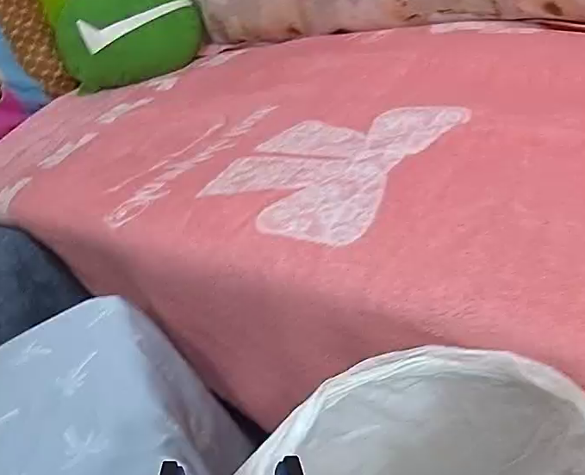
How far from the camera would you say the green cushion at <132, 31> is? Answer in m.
approx. 1.169m

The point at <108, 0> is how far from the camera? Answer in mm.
approx. 1171mm

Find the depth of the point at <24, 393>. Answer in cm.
approx. 43.8cm

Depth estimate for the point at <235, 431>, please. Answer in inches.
approx. 20.9in

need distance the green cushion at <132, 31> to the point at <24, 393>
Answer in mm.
approx. 981mm

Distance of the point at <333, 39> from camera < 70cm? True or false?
false

